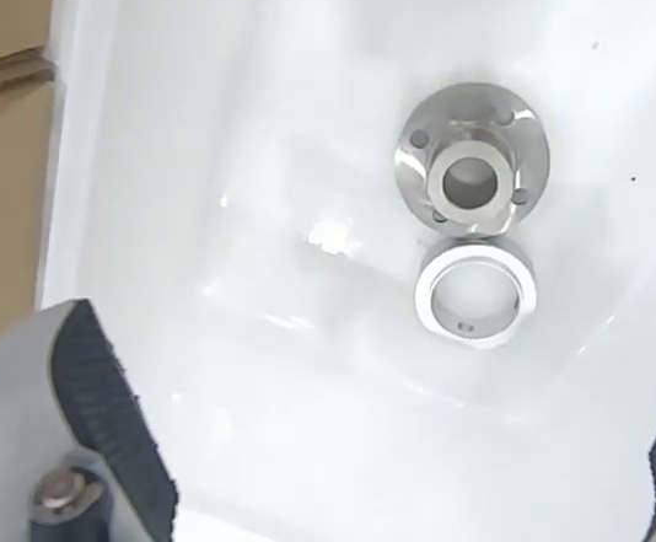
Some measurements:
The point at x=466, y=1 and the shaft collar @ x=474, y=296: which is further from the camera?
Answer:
That's the shaft collar @ x=474, y=296.
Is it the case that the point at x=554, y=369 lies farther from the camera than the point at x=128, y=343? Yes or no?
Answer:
no
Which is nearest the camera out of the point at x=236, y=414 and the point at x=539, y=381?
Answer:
the point at x=539, y=381
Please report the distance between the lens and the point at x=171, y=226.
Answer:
Around 10.4 inches.
